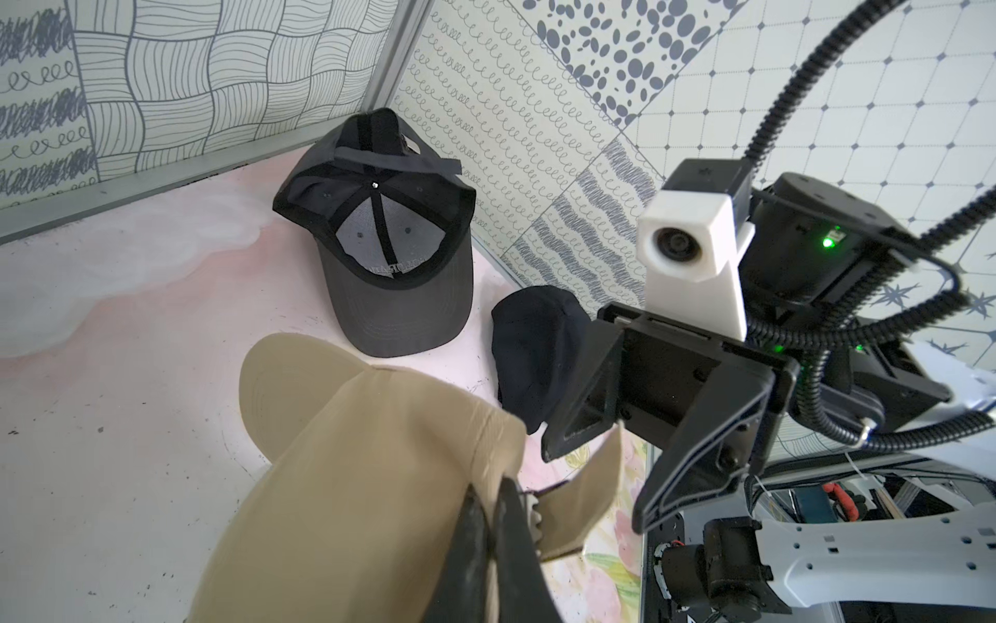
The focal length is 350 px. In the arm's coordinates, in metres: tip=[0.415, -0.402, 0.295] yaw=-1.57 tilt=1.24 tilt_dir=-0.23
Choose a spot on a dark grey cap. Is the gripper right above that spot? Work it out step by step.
Dark grey cap: pixel (388, 242)
Going straight down, the gripper lands at: (296, 577)
Error right in the image ≈ -0.003 m
Error up in the image ≈ 0.351 m
Image right, in the arm's axes = (cos(yaw), sin(yaw)) = (cos(-1.57), sin(-1.57)) = (0.001, -1.000)
Image up, in the arm's axes = (-sin(yaw), cos(yaw)) = (1.000, 0.001)
Move = error right · image right + error up · image up = -0.003 · (0.001, -1.000) + 0.351 · (1.000, 0.001) = (0.351, 0.003) m
Goal = tip + move = (0.415, -0.402) + (0.351, 0.003) = (0.766, -0.399) m
Length of the move = √(0.351² + 0.003²) = 0.351 m
Lined up (within 0.02 m)? 0.351 ≥ 0.02, so no
